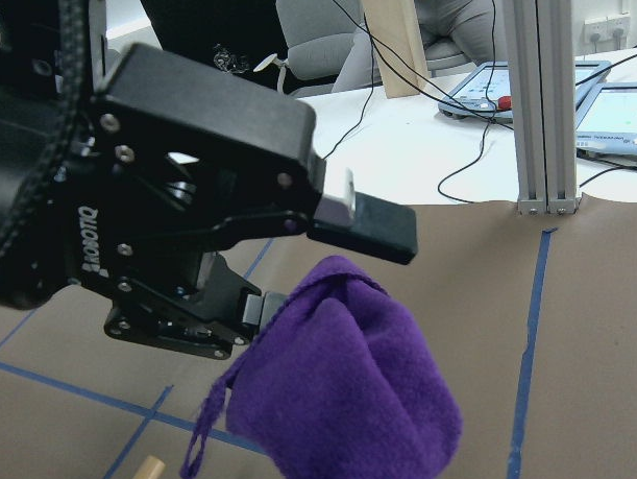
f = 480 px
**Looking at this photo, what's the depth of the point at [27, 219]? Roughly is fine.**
about 0.15 m

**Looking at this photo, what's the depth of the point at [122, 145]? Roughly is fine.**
about 0.14 m

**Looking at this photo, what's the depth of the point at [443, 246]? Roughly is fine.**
about 0.63 m

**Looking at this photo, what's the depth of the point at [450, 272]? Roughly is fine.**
about 0.59 m

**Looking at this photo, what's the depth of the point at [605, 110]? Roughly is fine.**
about 0.87 m

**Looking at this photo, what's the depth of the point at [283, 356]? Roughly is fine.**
about 0.17 m

